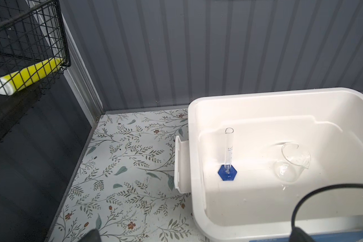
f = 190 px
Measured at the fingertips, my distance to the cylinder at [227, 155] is 314 mm.
